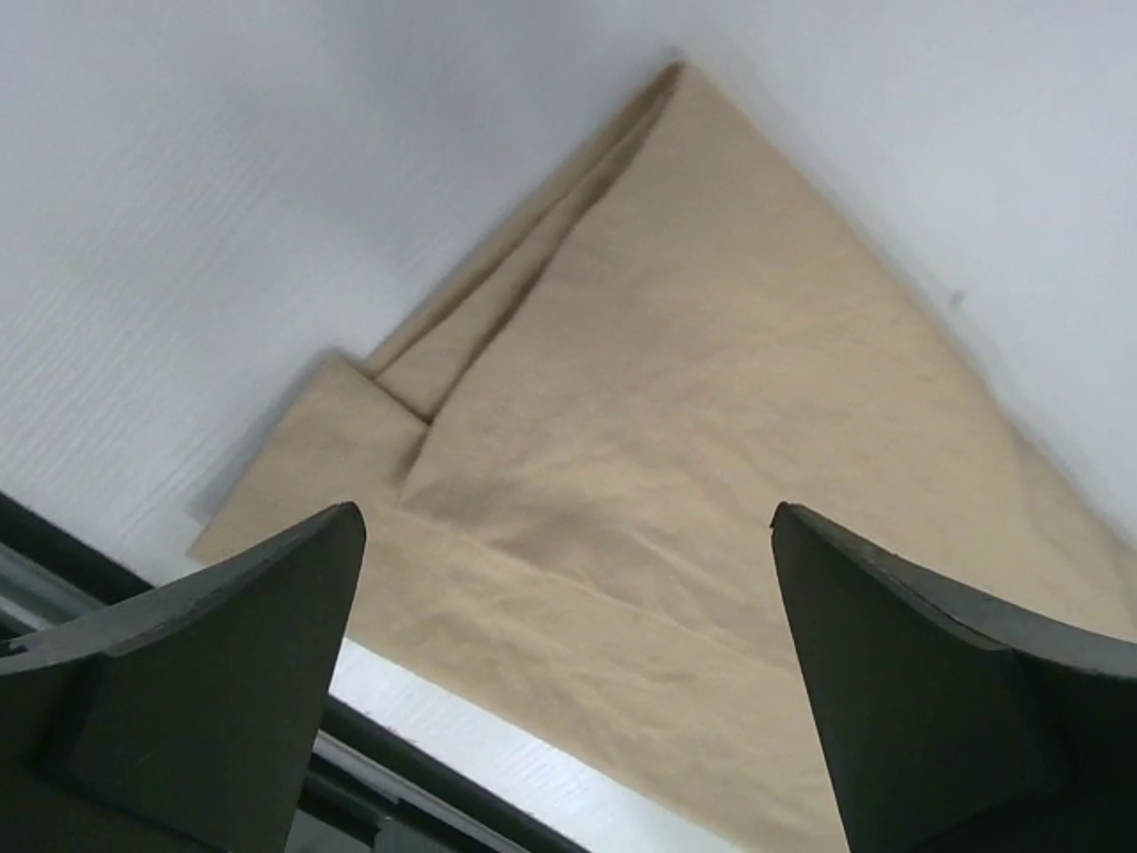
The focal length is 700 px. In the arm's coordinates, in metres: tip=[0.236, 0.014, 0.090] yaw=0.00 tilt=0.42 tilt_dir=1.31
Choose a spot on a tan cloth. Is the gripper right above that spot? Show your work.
Tan cloth: pixel (707, 359)
Where the gripper would land: (523, 376)
Error right in the picture ≈ 0.060 m
Error up in the picture ≈ 0.004 m
Picture right, in the arm's axes = (cos(yaw), sin(yaw)) = (cos(0.00), sin(0.00)) = (1.000, 0.000)
Picture up, in the arm's axes = (-sin(yaw), cos(yaw)) = (0.000, 1.000)
Move = error right · picture right + error up · picture up = 0.060 · (1.000, 0.000) + 0.004 · (0.000, 1.000) = (0.060, 0.004) m
New position = tip + move = (0.236, 0.014) + (0.060, 0.004) = (0.296, 0.018) m
Distance to move = √(0.060² + 0.004²) = 0.060 m
Lined up (within 0.02 m)? 0.060 ≥ 0.02, so no
